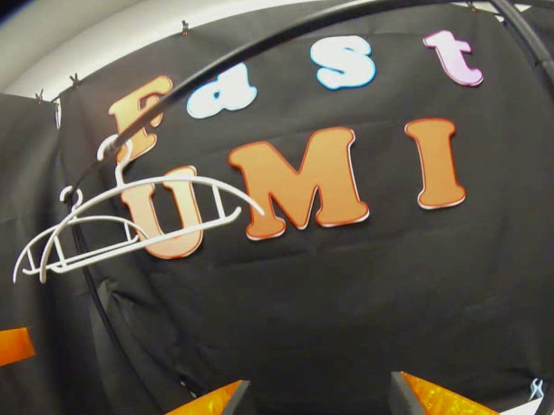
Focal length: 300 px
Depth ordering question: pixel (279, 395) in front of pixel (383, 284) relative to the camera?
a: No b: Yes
a
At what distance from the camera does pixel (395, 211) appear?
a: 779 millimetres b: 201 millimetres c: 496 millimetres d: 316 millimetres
a
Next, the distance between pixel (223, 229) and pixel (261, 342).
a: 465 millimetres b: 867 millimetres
a
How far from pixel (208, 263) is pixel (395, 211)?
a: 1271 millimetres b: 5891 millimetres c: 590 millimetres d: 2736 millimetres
c
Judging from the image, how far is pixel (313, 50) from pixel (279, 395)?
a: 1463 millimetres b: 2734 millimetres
a
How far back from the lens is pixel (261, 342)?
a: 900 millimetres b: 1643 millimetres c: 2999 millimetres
a
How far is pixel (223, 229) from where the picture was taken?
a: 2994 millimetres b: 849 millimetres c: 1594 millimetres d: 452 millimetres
b
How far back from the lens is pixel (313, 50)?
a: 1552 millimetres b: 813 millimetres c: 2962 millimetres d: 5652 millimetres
b
